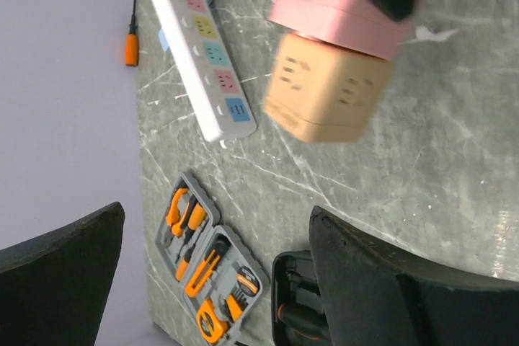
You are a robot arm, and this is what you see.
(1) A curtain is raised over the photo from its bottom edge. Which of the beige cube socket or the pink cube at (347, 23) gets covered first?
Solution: the beige cube socket
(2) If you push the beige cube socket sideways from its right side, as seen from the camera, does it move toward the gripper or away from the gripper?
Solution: toward the gripper
